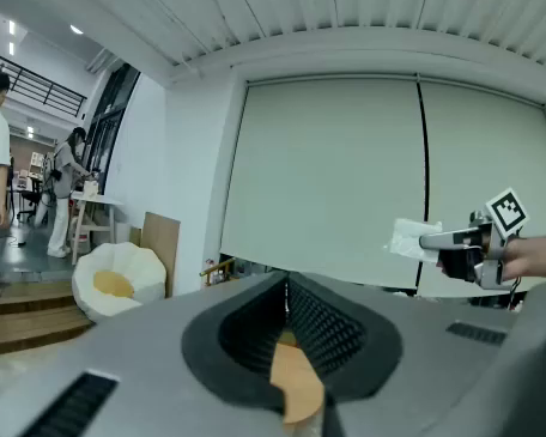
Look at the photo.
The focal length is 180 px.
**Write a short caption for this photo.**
A hand-held gripper with a square marker holds up a clear plastic item in a bright white room.

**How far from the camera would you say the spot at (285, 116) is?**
1.53 m

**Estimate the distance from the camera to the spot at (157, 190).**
1.90 m

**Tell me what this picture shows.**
A wide-angle view past dark gripper fingers shows a hand-held gripper holding a clear plastic item on the right, large pale blinds behind it, and a cushion that looks like a fried egg and people standing on the left.

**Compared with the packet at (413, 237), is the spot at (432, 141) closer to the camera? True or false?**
False

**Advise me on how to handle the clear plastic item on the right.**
Grip it gently, as it looks thin and flimsy and could crumple easily.

